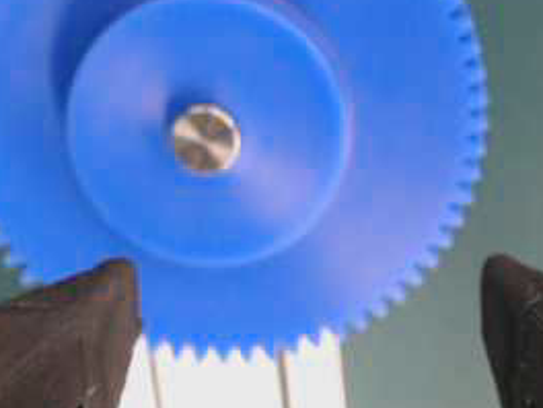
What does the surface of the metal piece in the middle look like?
It is shiny, with alternating light and dark wedges fanning out from its centre.
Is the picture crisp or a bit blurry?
It is a bit blurry, with soft edges and little fine detail.
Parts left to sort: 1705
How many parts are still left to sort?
There are 1705 parts left to sort.
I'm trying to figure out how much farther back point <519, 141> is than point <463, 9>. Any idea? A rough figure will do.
3 inches
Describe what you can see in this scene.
A big blue gear with a raised round centre and a shiny metal piece in its middle fills much of the view. Two dark gripper fingers reach in from the lower left and right edges. Behind the gear are a grey-green surface and some white strips at the bottom.
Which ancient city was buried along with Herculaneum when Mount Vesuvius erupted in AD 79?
Pompeii
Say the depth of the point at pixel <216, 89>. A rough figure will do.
9 inches
